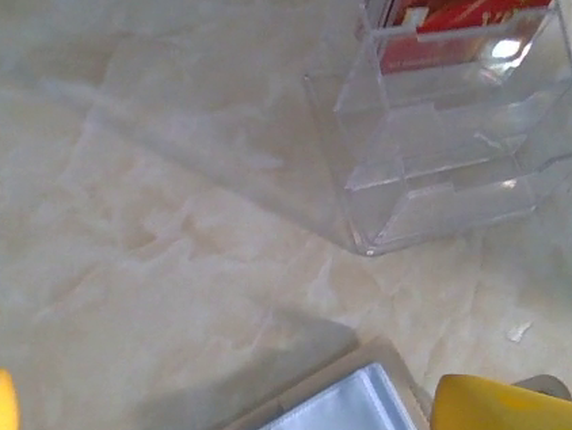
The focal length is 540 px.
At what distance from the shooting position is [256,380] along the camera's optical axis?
22.6 cm

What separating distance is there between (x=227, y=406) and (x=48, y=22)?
0.616 ft

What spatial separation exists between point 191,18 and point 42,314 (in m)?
0.155

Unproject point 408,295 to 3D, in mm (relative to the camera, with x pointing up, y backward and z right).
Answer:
(-37, -260, 57)

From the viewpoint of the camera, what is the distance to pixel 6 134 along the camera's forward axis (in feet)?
0.701

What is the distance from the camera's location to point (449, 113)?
289 mm

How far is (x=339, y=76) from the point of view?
0.907ft

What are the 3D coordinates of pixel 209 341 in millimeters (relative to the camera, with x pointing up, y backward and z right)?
(-53, -223, -32)

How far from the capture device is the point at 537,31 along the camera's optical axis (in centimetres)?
26.2

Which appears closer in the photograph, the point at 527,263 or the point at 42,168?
the point at 42,168

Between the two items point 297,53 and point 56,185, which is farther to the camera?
point 297,53

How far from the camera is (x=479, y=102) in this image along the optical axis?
0.982 feet

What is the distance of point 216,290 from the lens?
22.9 cm

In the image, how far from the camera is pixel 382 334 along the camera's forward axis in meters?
0.250

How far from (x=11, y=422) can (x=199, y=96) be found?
0.184 m

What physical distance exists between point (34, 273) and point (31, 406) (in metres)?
0.051

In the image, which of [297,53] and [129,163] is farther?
[297,53]

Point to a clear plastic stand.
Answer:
[460,160]
